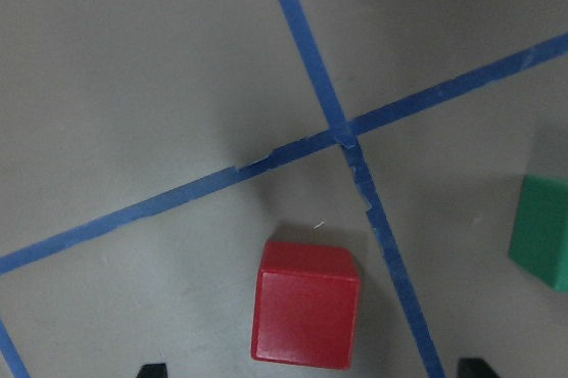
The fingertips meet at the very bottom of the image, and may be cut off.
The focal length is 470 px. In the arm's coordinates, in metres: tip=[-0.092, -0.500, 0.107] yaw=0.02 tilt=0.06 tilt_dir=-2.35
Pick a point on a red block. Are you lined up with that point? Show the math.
Red block: at (309, 282)
Where the gripper would land: (305, 300)
Gap right in the image ~ 0.002 m
Gap up in the image ~ 0.009 m
Image right, in the arm's axes = (cos(yaw), sin(yaw)) = (cos(0.02), sin(0.02)) = (1.000, 0.020)
Image up, in the arm's axes = (-sin(yaw), cos(yaw)) = (-0.020, 1.000)
Move = gap right * image right + gap up * image up = 0.002 * (1.000, 0.020) + 0.009 * (-0.020, 1.000) = (0.002, 0.009) m
Target = tip + move = (-0.092, -0.500) + (0.002, 0.009) = (-0.090, -0.491) m
Distance to move = sqrt(0.002**2 + 0.009**2) = 0.009 m
Lined up (within 0.02 m)? 0.009 < 0.02, so yes
